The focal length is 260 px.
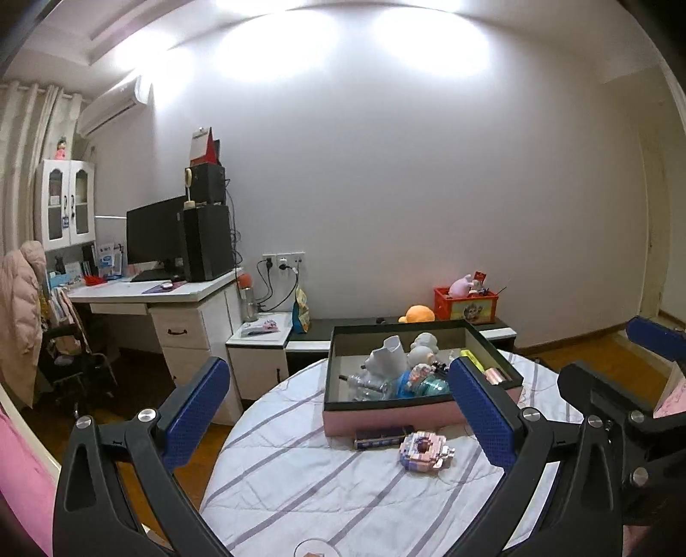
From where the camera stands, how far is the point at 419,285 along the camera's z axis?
4.820 ft

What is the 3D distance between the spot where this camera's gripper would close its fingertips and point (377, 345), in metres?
0.398

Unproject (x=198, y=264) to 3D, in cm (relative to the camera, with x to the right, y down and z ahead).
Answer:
(-66.3, -8.6, 114.1)

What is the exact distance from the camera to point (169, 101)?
1.247 metres

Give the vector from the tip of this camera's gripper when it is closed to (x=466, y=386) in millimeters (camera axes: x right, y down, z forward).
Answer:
(51, 6, -42)

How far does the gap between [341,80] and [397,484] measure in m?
1.706

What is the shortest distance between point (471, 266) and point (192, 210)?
5.051 feet

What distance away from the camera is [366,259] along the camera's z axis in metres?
1.449

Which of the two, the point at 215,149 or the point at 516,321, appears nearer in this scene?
the point at 215,149

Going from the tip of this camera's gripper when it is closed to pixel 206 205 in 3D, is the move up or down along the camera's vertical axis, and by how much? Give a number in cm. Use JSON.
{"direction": "up", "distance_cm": 40.2}

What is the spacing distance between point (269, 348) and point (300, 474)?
0.963 metres

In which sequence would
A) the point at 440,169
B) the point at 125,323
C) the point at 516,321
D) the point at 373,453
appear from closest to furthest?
the point at 373,453 → the point at 440,169 → the point at 516,321 → the point at 125,323

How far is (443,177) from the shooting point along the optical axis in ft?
4.336

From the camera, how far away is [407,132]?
127.2 centimetres

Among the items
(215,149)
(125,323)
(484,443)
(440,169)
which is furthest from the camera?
(125,323)

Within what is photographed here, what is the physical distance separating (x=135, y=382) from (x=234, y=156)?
5.595 feet

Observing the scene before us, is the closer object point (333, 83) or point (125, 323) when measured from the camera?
point (333, 83)

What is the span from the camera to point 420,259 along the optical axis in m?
1.435

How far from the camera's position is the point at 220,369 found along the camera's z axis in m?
0.098

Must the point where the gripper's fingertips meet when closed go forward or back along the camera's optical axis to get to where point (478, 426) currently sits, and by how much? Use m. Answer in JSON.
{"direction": "back", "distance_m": 0.056}

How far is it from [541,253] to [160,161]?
2645 millimetres

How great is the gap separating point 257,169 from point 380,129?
725 mm

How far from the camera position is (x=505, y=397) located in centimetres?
7.1

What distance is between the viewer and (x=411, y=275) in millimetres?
1457

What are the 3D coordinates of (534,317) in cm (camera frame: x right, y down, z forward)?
(140.2, 25.3, 148.4)

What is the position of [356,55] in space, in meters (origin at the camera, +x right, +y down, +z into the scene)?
(0.122, -1.377, 1.156)

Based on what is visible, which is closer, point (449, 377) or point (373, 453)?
point (449, 377)
